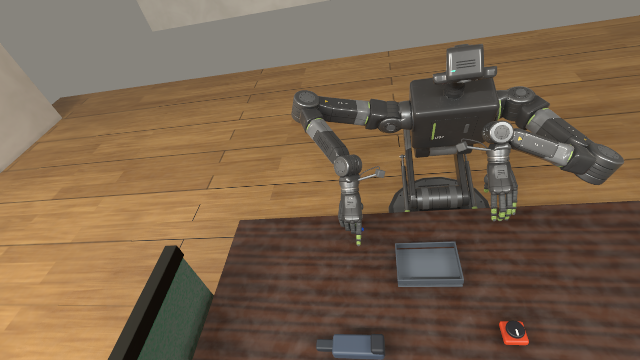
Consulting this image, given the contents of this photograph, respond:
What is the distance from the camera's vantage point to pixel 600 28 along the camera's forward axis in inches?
130.69

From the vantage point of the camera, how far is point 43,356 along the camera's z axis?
188.7cm

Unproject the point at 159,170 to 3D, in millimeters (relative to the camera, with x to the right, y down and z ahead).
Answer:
(-1411, -84, 2988)

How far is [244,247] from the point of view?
1.220 m

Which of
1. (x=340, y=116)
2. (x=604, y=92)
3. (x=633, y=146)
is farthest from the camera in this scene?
(x=604, y=92)

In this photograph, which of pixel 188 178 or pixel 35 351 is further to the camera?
pixel 188 178

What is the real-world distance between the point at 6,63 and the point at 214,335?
14.298ft

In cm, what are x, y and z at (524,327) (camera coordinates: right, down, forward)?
(51.8, 37.4, 86.0)

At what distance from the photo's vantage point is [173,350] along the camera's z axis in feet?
3.135

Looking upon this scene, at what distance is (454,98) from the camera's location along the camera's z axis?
3.873 feet

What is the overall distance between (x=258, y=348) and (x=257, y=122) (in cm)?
256.4

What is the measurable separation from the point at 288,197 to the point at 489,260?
1.605m

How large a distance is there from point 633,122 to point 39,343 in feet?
13.139

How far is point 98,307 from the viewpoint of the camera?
80.93 inches

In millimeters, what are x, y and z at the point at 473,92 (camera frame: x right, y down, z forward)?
(534, -304, 1181)

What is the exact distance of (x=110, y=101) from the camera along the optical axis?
14.130 ft

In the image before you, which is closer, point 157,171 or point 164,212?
point 164,212

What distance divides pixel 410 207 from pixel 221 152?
1858mm

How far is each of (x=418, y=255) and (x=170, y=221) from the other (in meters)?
2.001

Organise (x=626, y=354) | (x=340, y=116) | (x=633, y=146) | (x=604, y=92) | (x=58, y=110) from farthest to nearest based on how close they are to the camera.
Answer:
(x=58, y=110) > (x=604, y=92) > (x=633, y=146) > (x=340, y=116) > (x=626, y=354)

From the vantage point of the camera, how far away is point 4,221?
2.875 meters

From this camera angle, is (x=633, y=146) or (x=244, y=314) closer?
(x=244, y=314)

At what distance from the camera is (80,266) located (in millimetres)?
2330
